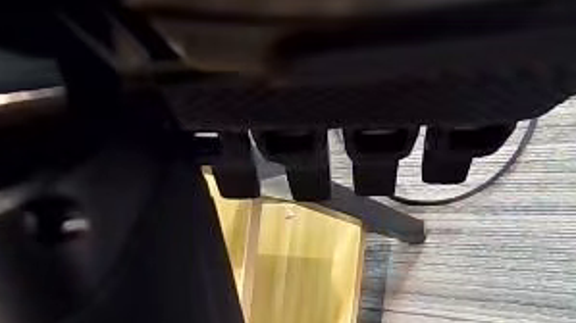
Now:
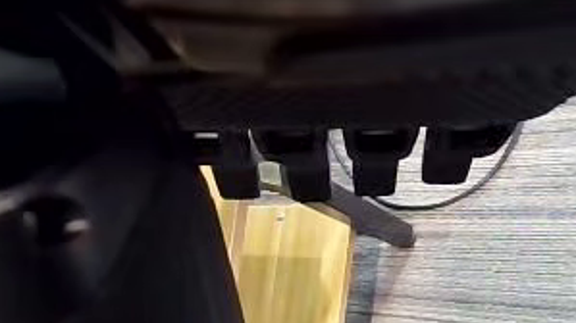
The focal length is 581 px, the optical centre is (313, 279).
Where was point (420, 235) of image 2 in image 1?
[432, 231]
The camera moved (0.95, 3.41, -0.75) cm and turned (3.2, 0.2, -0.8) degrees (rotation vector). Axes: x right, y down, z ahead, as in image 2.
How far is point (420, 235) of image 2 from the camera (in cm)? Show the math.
Match in image 1: (432, 231)
Lens distortion: small
Corrected for the turn = (432, 231) rotated by (-3.2, -0.2, 0.8) degrees = (430, 265)
Shift in y = 265 - 235 = 30 px
Pixels from centre = 265 - 279 = -14 px
Depth = (focal length × move down - pixels from centre × move ahead) / shift = (581 × 3.41 - (-14) × (-0.75)) / 30 = (1981.21 - 10.5) / 30 = 1970.71 / 30 = 65.7 cm
